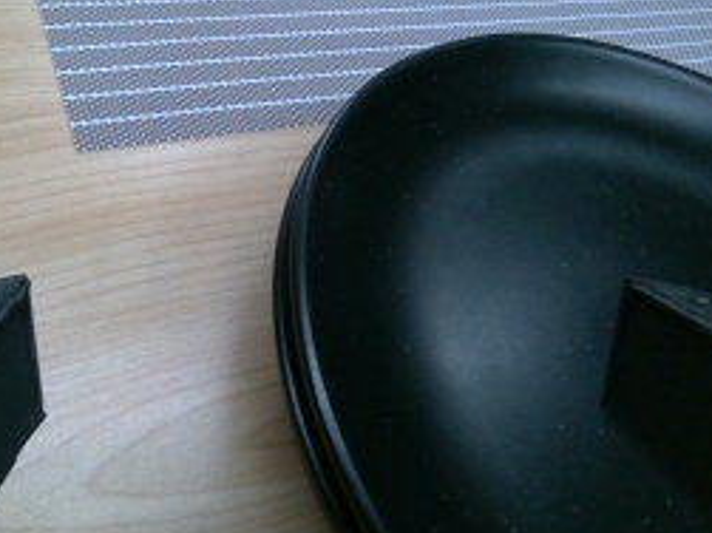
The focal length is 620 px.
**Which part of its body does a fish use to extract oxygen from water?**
Its gills

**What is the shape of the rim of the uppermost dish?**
Rounded, with a curved edge

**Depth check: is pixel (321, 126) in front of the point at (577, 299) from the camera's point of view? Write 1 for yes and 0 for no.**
0

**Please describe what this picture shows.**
The picture shows stacked dark dishes on a light wood-grained surface, with part of a grey striped mat behind them and dark gripper fingers at the left and right edges.

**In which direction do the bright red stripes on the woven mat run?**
The stripes on the mat are white rather than red, and they run roughly horizontally across the image.

